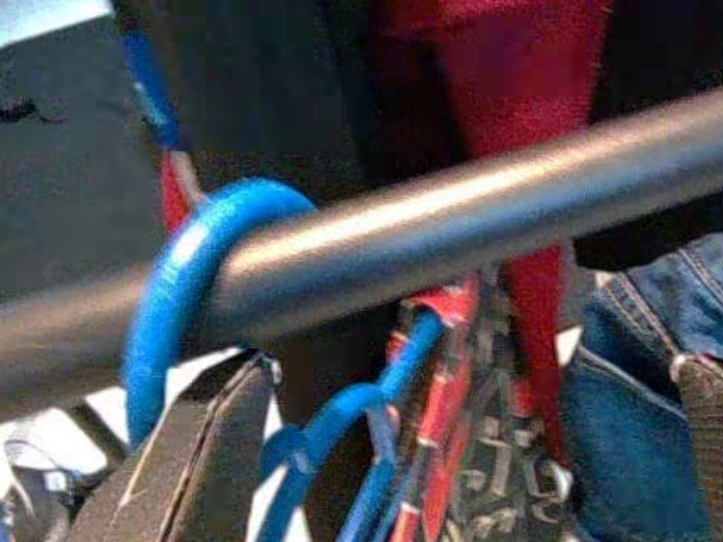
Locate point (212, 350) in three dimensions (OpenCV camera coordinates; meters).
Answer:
(-0.022, 0.012, 0.107)

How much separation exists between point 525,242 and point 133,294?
0.063m

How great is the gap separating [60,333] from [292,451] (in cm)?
5.5

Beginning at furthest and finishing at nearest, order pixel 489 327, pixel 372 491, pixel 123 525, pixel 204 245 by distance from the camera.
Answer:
pixel 489 327 > pixel 372 491 > pixel 204 245 > pixel 123 525

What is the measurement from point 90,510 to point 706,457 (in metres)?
0.085

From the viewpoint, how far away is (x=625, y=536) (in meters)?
0.384

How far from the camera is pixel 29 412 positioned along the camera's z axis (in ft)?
0.353

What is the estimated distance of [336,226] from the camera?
0.367 ft

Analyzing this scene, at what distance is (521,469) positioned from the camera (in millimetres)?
377

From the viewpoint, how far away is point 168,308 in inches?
3.99

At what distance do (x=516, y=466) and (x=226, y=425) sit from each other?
31.1 cm

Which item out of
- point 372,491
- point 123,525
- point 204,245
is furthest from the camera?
point 372,491

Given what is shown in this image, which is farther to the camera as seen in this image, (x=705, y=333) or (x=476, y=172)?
(x=705, y=333)

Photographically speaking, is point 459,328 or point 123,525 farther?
point 459,328

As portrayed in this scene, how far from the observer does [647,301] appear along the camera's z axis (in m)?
0.298

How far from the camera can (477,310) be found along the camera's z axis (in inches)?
10.65

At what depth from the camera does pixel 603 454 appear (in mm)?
357

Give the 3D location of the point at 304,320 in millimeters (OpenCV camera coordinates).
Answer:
(-9, 8, 113)

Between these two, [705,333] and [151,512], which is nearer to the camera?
[151,512]

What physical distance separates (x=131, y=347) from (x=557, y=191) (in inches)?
2.79

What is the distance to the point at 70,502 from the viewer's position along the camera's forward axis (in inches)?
48.27

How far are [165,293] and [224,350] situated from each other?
0.014 m

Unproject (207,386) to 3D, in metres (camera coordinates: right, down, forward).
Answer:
(-0.021, 0.016, 0.099)
